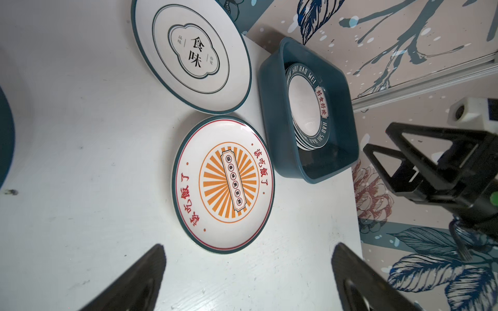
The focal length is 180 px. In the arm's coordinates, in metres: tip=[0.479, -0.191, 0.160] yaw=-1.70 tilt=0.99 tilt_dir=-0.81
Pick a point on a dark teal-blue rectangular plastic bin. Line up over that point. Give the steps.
Dark teal-blue rectangular plastic bin: at (272, 116)
Spot straight below the gripper: (157, 225)
Offset right in the picture ~ 0.159 m
Offset up in the picture ~ 0.158 m
Picture right, in the arm's axes = (cos(yaw), sin(yaw)) = (cos(-1.70), sin(-1.70)) = (-0.129, -0.992)
Picture up, in the arm's axes = (-sin(yaw), cos(yaw)) = (0.992, -0.129)
Move = offset right * picture right + offset up * picture up = 0.159 * (-0.129, -0.992) + 0.158 * (0.992, -0.129) = (0.136, -0.178) m
Goal = tip + move = (0.479, -0.191) + (0.136, -0.178) = (0.615, -0.369) m
Distance to move = sqrt(0.136**2 + (-0.178)**2) = 0.224 m
Lined up to begin with (within 0.02 m)? 0.224 >= 0.02, so no
